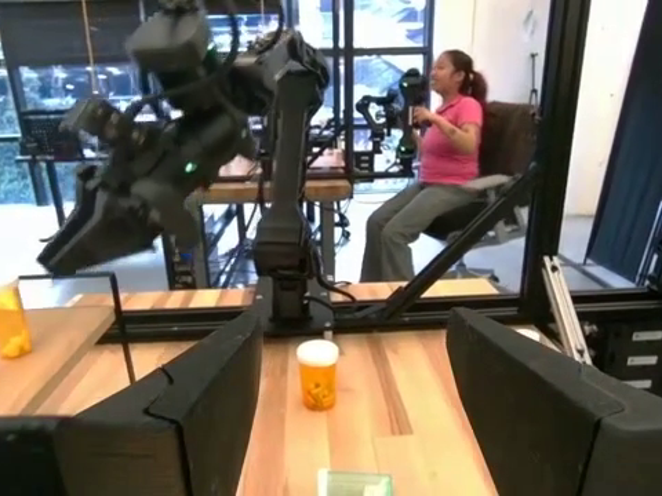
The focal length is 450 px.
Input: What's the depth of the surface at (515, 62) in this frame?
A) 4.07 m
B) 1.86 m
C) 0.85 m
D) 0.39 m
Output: A
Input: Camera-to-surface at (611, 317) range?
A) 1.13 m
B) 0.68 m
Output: B
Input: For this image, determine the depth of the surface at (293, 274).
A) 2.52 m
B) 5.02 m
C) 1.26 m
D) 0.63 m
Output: D
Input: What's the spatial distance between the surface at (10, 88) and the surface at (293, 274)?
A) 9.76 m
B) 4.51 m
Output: B
